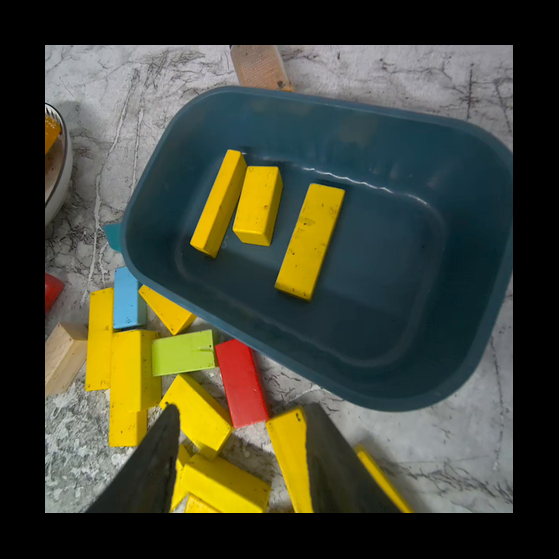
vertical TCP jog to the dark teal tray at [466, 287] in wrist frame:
0.5 in up
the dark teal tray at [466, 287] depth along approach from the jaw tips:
2.8 in
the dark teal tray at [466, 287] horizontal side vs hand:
right
